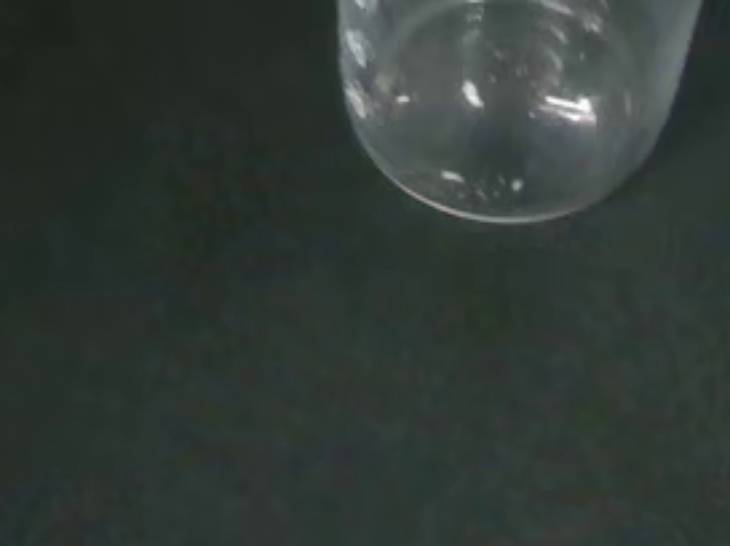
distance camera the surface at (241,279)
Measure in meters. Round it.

0.24 meters

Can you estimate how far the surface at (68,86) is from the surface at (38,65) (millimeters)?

7 millimeters

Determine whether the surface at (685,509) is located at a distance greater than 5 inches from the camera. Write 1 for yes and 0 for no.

1

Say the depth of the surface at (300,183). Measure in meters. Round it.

0.25 meters

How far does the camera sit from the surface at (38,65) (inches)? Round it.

10 inches

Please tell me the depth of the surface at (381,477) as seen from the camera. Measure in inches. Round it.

9 inches

